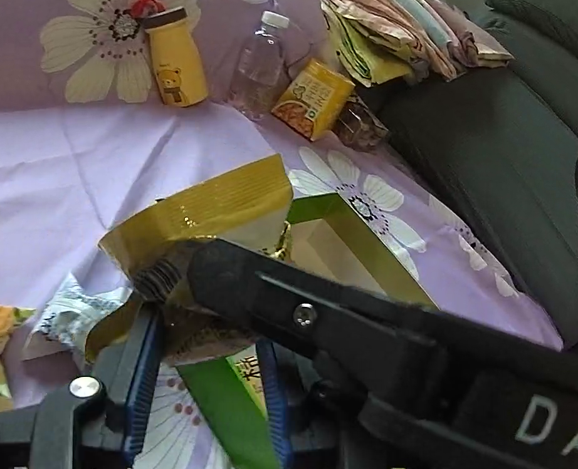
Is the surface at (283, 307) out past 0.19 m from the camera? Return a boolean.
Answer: false
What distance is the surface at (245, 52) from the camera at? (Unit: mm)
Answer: 527 mm
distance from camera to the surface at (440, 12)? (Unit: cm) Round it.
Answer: 65 cm
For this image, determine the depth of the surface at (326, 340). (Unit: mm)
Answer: 69 mm
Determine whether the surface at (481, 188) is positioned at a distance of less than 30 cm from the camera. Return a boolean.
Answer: false
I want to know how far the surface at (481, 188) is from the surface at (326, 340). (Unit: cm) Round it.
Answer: 75 cm
